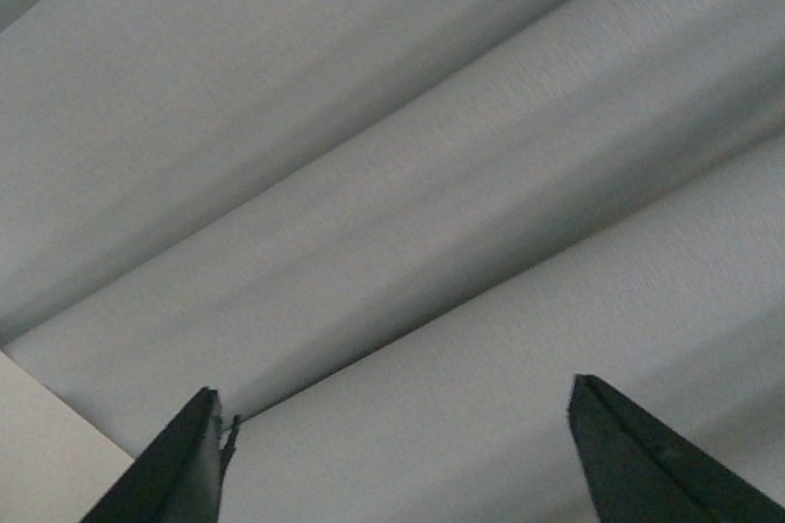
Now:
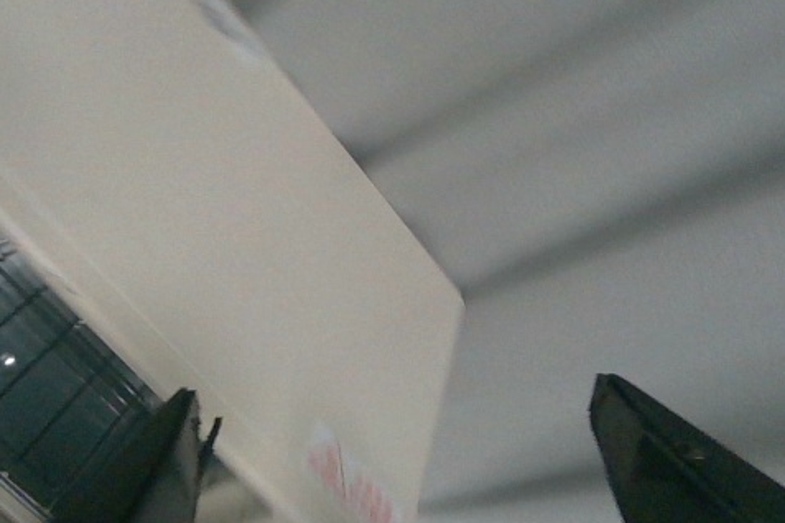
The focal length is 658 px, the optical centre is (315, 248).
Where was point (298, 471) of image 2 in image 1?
out of view
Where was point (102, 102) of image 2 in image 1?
out of view
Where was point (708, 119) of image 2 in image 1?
[345, 286]
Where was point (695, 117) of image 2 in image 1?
[333, 285]
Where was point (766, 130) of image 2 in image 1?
[398, 294]
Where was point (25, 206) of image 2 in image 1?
out of view
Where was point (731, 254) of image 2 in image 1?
[388, 410]
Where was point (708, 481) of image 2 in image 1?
on the gripper
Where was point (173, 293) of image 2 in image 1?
out of view
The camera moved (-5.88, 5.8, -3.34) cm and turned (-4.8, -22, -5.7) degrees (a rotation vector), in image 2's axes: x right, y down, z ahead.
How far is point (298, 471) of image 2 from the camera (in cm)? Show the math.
Match in image 1: out of view, so can't triangulate
Depth by eye ≈ 21.9 cm
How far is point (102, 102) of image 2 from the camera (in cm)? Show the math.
Match in image 1: out of view, so can't triangulate
Depth by eye ≈ 23.0 cm
